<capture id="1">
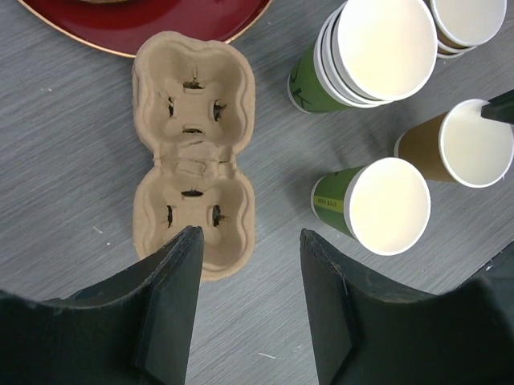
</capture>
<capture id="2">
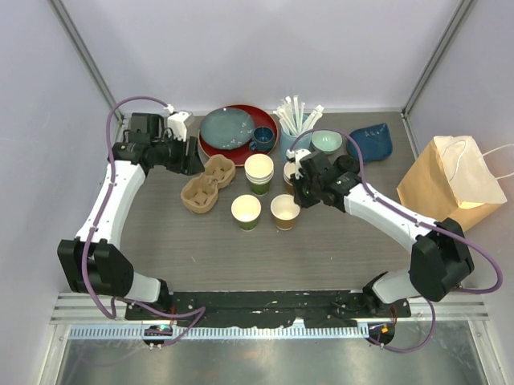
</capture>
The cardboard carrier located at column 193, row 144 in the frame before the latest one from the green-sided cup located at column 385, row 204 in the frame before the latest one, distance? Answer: 17.9 cm
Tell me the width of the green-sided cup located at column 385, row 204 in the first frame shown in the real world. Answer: 10.2 cm
